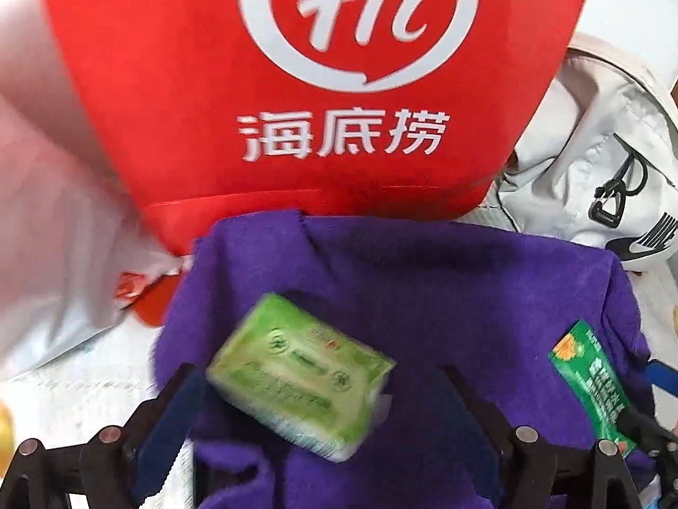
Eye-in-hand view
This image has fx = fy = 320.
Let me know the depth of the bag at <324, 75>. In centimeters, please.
Roughly 10.5 centimeters from the viewpoint.
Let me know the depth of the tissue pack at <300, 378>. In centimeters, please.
Roughly 13.8 centimeters from the viewpoint.
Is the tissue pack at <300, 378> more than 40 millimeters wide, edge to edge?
Yes.
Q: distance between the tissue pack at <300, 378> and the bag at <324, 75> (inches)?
About 5.0 inches apart.
